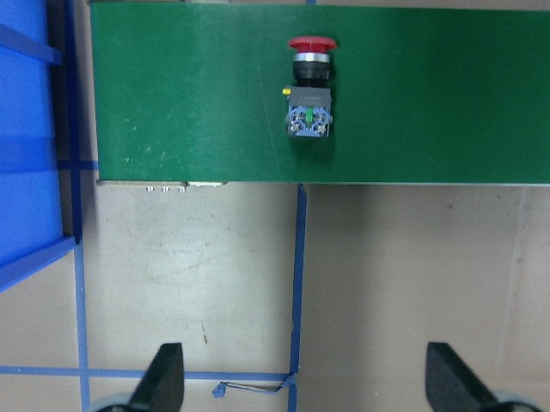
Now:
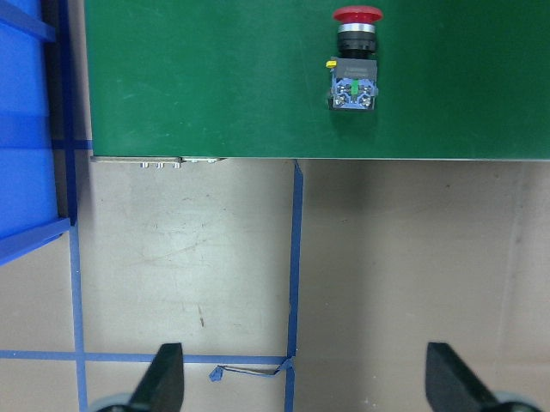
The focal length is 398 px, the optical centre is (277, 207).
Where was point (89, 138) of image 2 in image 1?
[95, 159]
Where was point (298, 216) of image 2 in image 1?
[301, 236]
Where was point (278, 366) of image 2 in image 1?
[280, 382]
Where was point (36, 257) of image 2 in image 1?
[41, 275]
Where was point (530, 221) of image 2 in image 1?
[531, 242]
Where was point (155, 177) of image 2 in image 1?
[160, 197]
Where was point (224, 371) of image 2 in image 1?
[227, 387]
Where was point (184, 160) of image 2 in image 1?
[189, 184]
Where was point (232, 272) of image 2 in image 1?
[235, 290]
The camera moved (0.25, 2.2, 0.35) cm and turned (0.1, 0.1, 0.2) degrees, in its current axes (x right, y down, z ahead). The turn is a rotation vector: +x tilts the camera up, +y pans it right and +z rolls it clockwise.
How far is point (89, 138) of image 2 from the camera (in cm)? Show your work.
Same point in image 1: (95, 159)
Lens distortion: small
With the camera's turn undone = (95, 159) rotated by (-0.1, -0.1, -0.2) degrees = (94, 160)
Disparity in y = 160 - 138 = 22 px
Pixels from centre = 160 - 207 = -47 px
Depth = (focal length * move down - pixels from centre * move ahead) / disparity = (398 * 2.2 - (-47) * 0.35) / 22 = (875.6 - (-16.45)) / 22 = 892.05 / 22 = 40.5 cm
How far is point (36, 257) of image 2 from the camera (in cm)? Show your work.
Same point in image 1: (41, 275)
Lens distortion: small
With the camera's turn undone = (41, 275) rotated by (-0.1, -0.1, -0.2) degrees = (40, 277)
Disparity in y = 277 - 257 = 20 px
Pixels from centre = 277 - 207 = 70 px
Depth = (focal length * move down - pixels from centre * move ahead) / disparity = (398 * 2.2 - 70 * 0.35) / 20 = (875.6 - 24.5) / 20 = 851.1 / 20 = 42.6 cm
